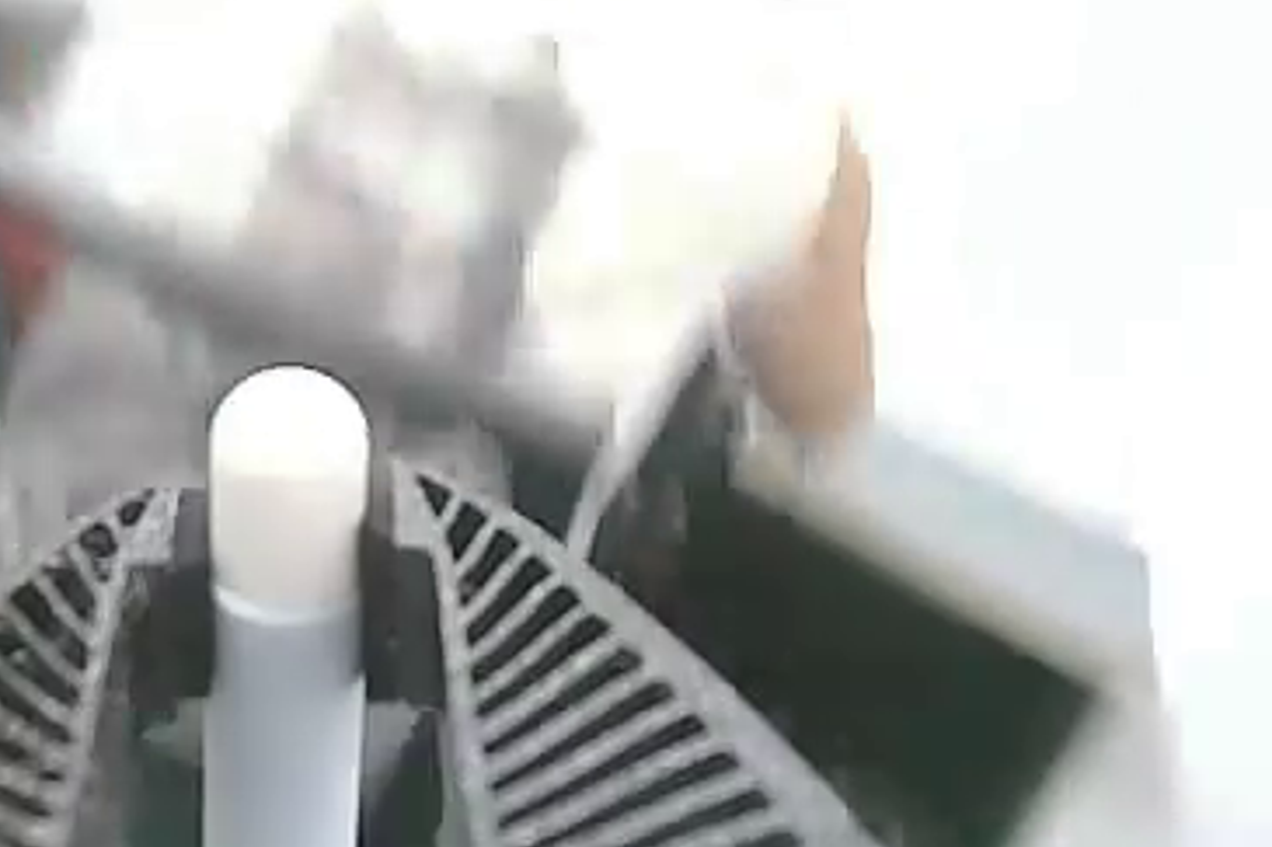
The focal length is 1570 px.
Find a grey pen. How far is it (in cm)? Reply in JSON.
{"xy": [284, 751], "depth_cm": 13.2}
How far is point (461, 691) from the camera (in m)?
0.102
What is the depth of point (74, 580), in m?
0.115
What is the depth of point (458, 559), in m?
0.124
